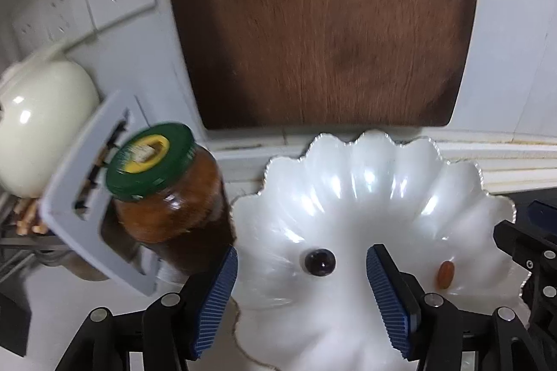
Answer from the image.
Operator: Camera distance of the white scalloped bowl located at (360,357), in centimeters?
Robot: 18.3cm
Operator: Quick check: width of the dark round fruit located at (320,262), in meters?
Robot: 0.028m
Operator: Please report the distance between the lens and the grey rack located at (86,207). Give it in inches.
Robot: 6.3in
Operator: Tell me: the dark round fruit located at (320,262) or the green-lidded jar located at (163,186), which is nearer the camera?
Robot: the green-lidded jar
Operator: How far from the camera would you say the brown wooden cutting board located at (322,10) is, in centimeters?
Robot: 17.8cm
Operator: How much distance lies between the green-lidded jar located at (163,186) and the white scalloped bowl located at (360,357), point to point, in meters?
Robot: 0.206m
